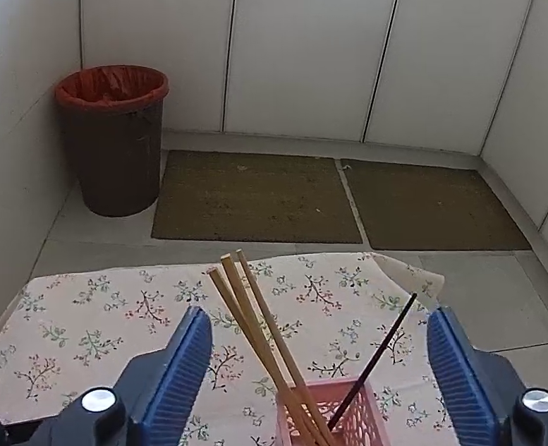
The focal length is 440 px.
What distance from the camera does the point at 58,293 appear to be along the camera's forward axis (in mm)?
484

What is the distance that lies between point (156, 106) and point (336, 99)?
0.501 m

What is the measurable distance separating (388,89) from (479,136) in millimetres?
357

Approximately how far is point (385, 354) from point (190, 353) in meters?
0.407

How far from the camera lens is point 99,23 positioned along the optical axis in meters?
0.960

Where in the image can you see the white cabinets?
(323, 23)

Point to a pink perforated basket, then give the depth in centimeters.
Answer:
(335, 441), 32.5 centimeters

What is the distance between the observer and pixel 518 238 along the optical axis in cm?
109.5

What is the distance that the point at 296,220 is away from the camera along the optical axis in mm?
1056

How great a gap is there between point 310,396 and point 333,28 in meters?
0.937

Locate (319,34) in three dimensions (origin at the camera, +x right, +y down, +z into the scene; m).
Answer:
(0.106, -0.472, 1.021)

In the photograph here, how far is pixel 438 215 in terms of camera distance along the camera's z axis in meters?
1.138

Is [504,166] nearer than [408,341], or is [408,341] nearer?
[408,341]

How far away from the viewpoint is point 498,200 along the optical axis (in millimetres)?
1224

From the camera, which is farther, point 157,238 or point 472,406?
point 157,238

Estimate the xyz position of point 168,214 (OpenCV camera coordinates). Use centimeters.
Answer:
(-25.4, -2.0, 103.0)

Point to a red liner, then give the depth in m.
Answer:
(113, 87), 0.990 m

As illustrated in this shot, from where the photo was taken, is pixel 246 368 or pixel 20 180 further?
pixel 20 180

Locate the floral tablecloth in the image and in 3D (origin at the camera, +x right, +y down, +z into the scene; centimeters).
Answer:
(97, 355), at (-19.2, 14.1, 42.7)

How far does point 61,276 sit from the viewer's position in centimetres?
50.3

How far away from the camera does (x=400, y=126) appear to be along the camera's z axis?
1.211 metres
